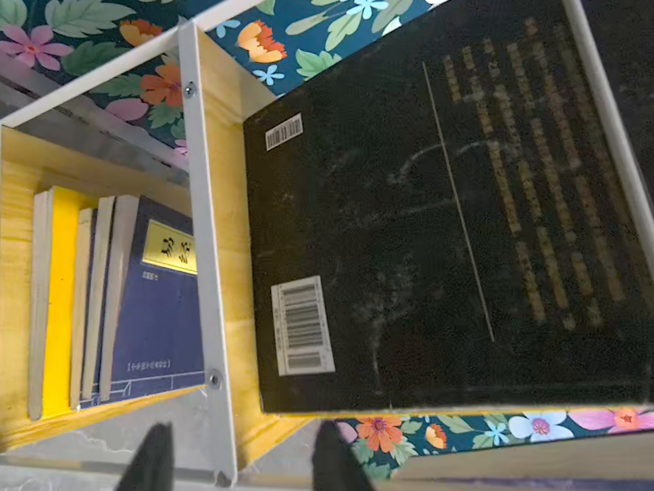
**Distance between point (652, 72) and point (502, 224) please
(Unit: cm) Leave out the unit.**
6.2

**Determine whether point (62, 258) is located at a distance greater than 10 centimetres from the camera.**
yes

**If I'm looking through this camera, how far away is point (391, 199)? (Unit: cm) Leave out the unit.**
20.2

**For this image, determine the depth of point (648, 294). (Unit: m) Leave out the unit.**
0.156

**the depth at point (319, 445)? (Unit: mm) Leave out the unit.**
92

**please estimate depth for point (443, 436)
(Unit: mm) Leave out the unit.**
910

